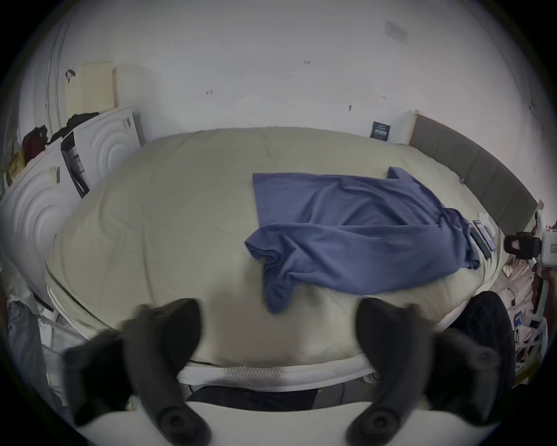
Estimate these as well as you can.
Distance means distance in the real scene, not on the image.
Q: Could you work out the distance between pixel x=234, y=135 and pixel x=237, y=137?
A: about 59 mm
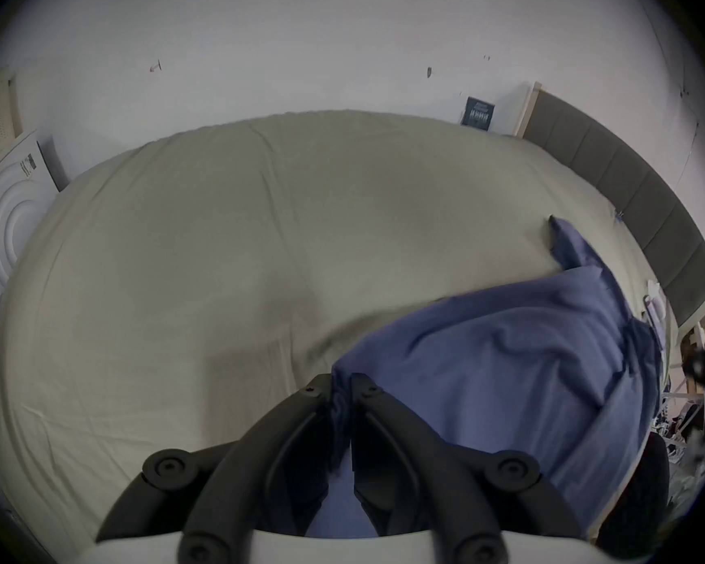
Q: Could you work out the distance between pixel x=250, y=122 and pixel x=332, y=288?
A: about 627 mm
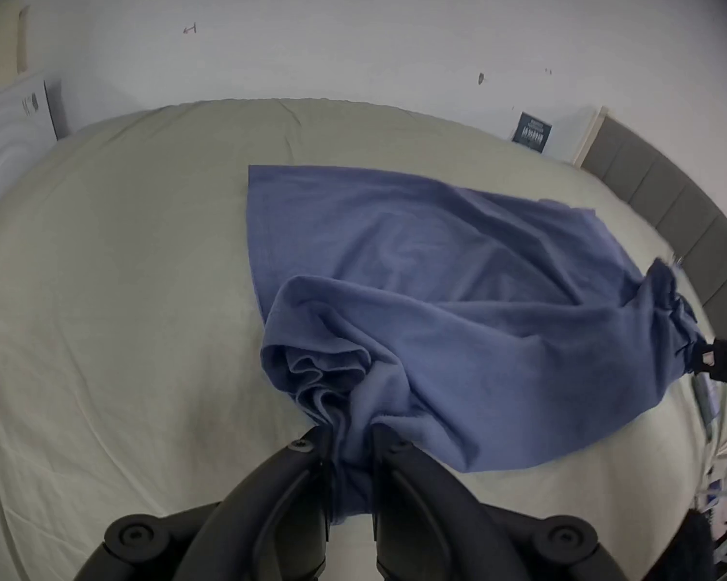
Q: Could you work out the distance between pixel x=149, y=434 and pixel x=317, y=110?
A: about 696 mm
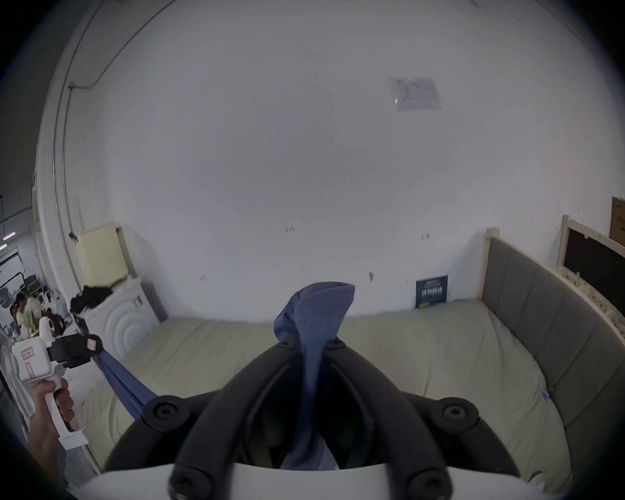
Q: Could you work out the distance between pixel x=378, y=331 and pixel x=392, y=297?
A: about 205 mm
